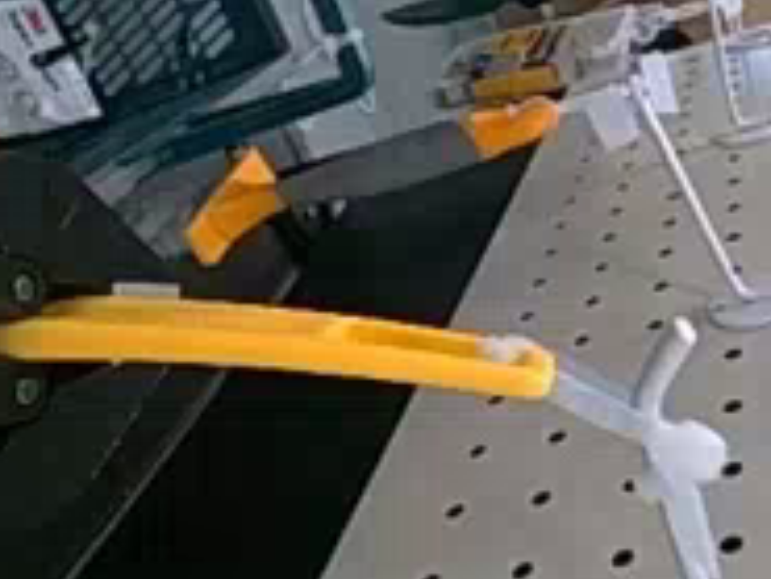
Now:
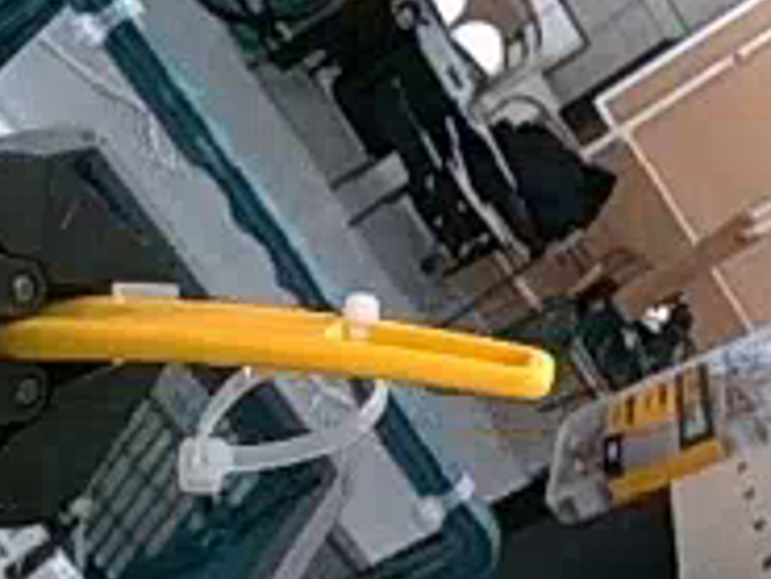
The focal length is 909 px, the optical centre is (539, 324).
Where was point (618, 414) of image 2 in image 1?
[497, 44]
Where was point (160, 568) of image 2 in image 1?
[146, 98]
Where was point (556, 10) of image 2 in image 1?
out of view
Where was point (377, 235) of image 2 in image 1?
out of view
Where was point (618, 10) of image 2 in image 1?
out of view
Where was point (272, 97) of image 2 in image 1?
out of view
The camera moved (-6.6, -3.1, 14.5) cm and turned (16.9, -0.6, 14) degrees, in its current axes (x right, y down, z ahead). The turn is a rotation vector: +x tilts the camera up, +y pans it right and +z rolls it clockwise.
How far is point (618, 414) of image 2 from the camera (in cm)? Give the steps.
Match in image 1: (497, 44)
Lens distortion: small
Without the rotation = (497, 44) rotated by (-16.9, 0.6, -14) degrees = (476, 334)
Disparity in x = 476 - 618 = -142 px
Pixels from centre = 476 - 539 = -63 px
Depth = (focal length * move right - pixels from centre * move ahead) / disparity = (909 * (-6.6) - (-63) * 14.5) / (-142) = (-5999.4 - (-913.5)) / (-142) = -5085.9 / (-142) = 35.8 cm
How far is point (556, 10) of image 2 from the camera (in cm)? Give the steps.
Match in image 1: out of view, so can't triangulate
Depth ≈ 534.4 cm
